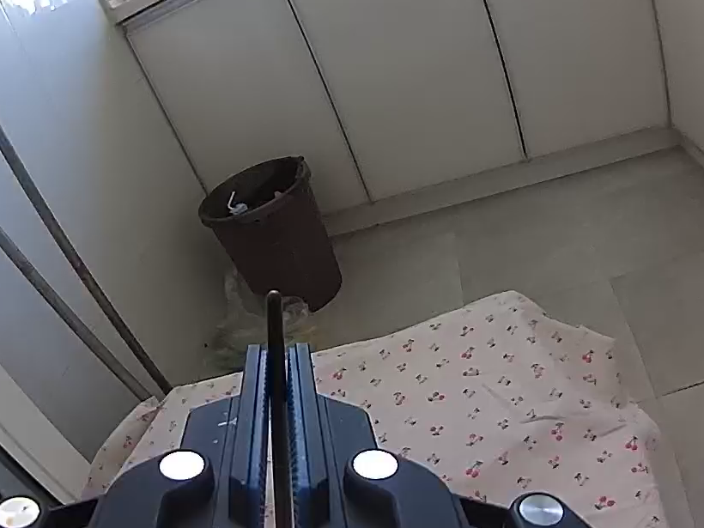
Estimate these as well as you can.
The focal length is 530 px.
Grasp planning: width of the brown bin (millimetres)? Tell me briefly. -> Maybe 215 mm.
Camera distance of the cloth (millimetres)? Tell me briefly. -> About 472 mm.
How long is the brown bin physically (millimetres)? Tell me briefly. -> close to 320 mm
